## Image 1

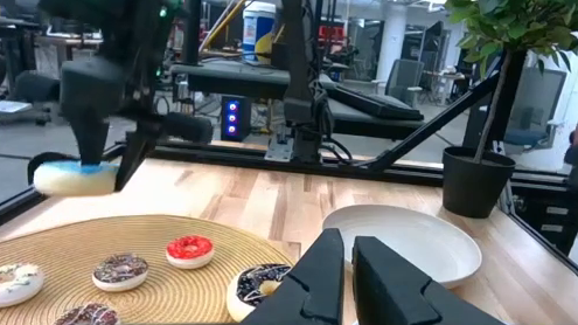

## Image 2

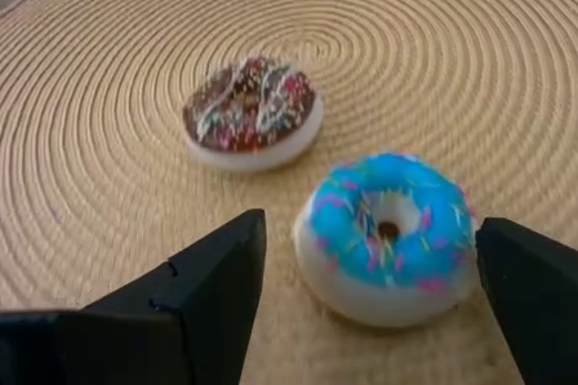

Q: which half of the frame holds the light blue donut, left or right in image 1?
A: Left.
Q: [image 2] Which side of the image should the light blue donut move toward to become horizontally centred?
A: Left.
